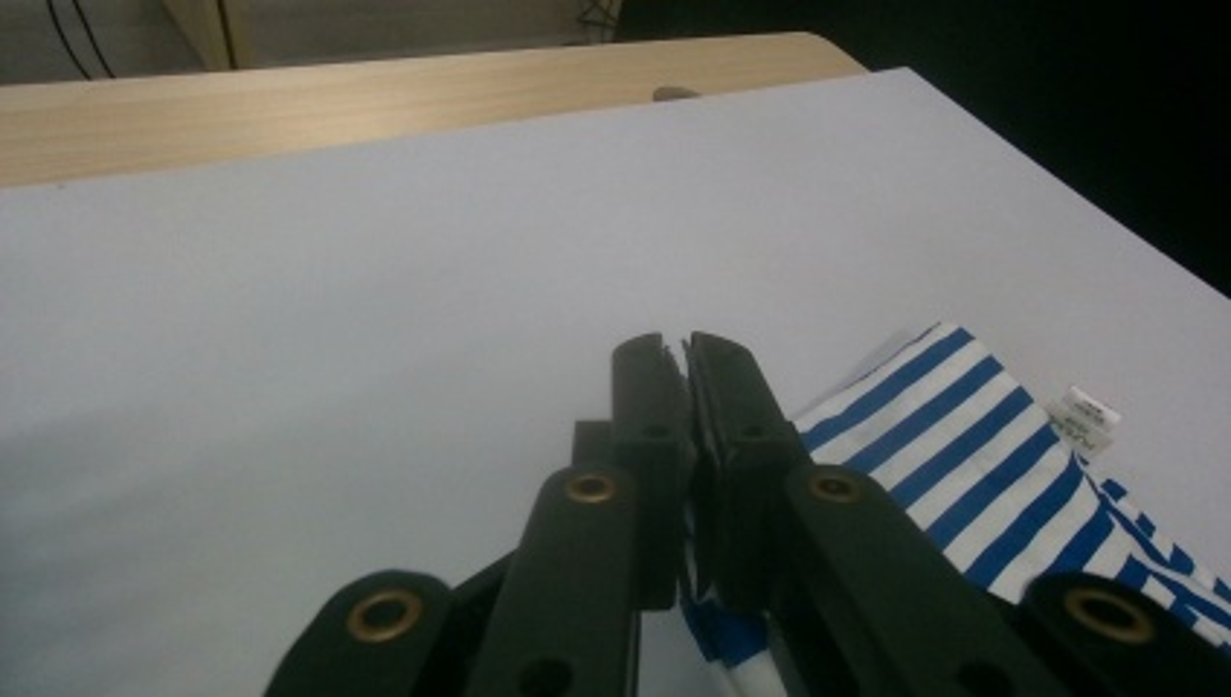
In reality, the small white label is 1.1in wide.
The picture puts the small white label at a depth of 11.4in.
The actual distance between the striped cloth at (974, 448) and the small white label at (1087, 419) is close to 2.7in.
